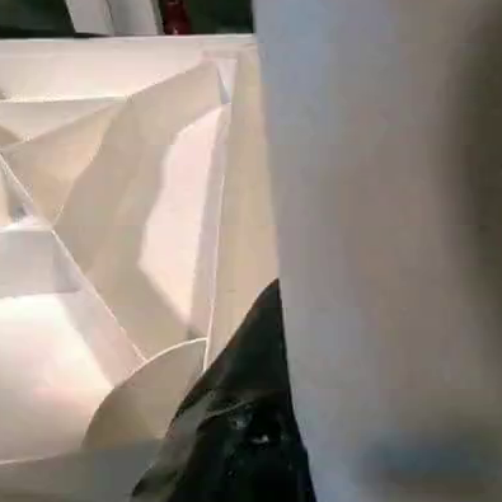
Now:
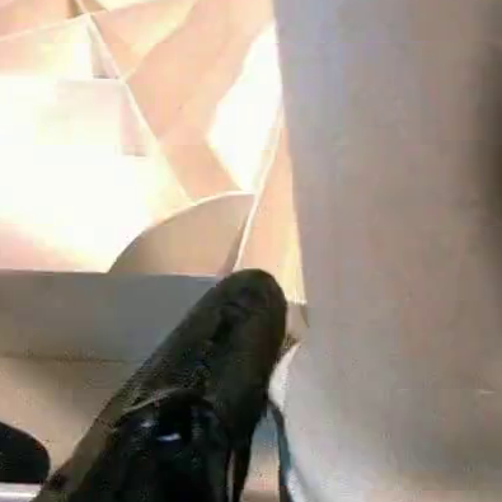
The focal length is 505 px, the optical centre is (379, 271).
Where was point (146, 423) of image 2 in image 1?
on the gripper
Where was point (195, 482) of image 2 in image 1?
on the gripper
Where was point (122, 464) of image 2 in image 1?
on the gripper
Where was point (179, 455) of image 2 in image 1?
on the gripper
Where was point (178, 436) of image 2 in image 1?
on the gripper
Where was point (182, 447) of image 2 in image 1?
on the gripper
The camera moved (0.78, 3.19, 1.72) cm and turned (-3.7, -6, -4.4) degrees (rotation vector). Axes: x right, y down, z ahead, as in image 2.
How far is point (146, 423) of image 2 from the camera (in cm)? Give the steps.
Same point in image 1: it moves with the camera, so can't triangulate
Depth by eye ≈ 6.2 cm
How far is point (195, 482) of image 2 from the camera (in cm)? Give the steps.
Same point in image 1: it moves with the camera, so can't triangulate
Depth by eye ≈ 6.4 cm
